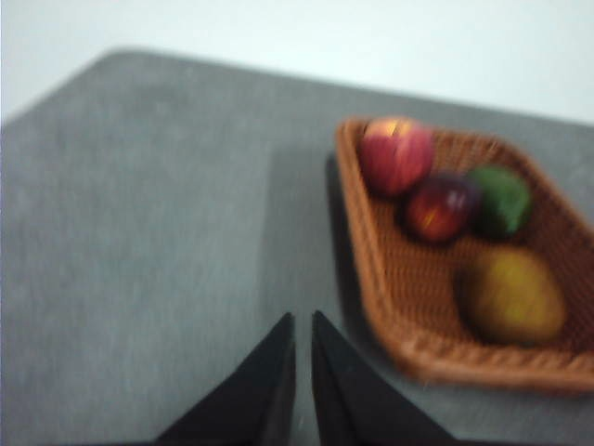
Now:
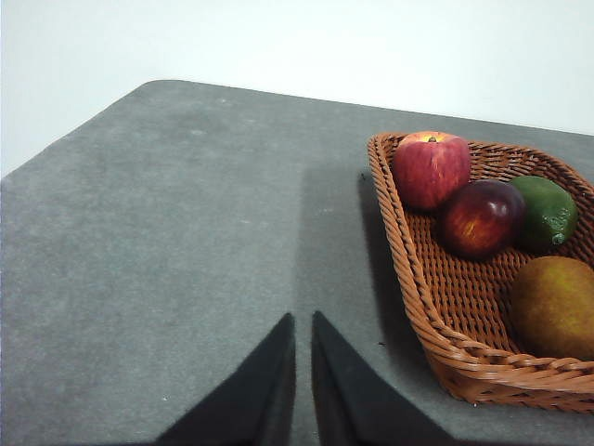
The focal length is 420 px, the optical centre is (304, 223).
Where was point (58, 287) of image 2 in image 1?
[17, 274]
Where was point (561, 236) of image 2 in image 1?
[515, 227]
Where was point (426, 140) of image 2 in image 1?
[391, 130]
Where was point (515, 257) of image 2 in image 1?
[470, 245]
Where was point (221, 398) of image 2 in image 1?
on the gripper
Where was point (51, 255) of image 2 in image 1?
[9, 239]
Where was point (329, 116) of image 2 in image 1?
[299, 94]
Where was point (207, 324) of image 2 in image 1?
[171, 312]
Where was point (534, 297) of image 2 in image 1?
[483, 287]
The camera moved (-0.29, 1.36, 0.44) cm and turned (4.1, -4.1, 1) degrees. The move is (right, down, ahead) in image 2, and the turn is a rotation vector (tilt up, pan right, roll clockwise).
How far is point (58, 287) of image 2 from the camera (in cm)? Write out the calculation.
In image 1: (17, 274)
Lens distortion: small
Without the rotation = (17, 274) rotated by (-4.1, 4.1, -1) degrees = (57, 306)
Parallax in y = 306 - 287 = 19 px
Pixels from centre = 306 - 223 = 83 px
Depth = (focal length * move down - pixels from centre * move ahead) / parallax = (420 * 1.36 - 83 * 0.44) / 19 = (571.2 - 36.52) / 19 = 534.68 / 19 = 28.1 cm
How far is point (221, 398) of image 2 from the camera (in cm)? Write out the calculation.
In image 1: it moves with the camera, so can't triangulate
Estimated depth ~ 7.9 cm
